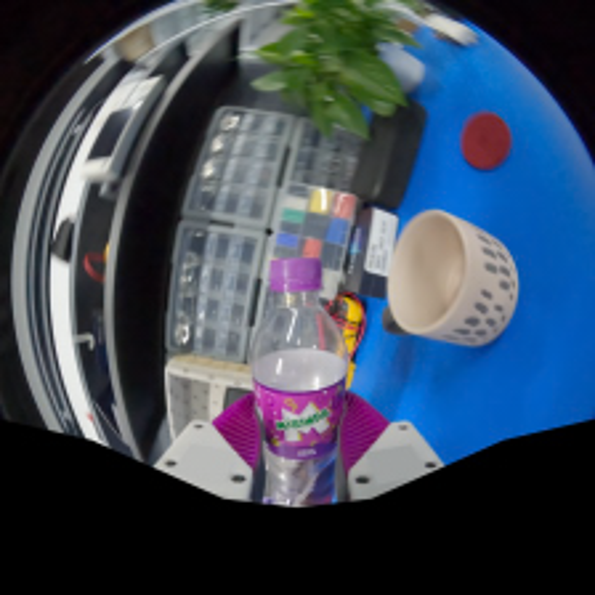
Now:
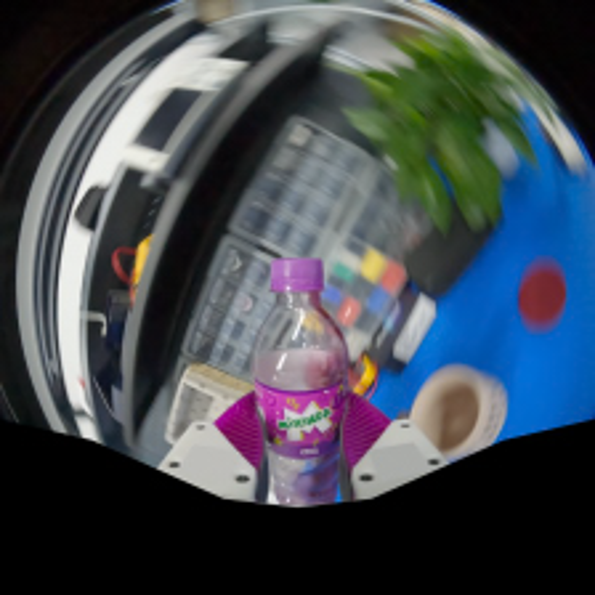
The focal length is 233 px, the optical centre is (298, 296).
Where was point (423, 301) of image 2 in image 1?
[378, 210]
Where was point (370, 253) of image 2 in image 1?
[315, 192]
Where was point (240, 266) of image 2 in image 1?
[199, 245]
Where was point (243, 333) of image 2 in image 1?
[218, 311]
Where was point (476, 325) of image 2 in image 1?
[439, 206]
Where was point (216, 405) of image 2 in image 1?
[214, 398]
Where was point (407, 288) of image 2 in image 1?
[363, 209]
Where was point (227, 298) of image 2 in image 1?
[194, 280]
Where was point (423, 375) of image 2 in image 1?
hidden
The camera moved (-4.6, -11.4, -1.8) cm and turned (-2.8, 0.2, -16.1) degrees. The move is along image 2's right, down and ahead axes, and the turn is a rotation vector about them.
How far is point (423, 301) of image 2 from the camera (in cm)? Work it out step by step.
Match in image 1: (378, 210)
Lens distortion: too large to triangulate
Estimated depth ≈ 34.1 cm
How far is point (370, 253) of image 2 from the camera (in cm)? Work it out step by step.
Match in image 1: (315, 192)
Lens distortion: too large to triangulate
Estimated depth ≈ 39.3 cm
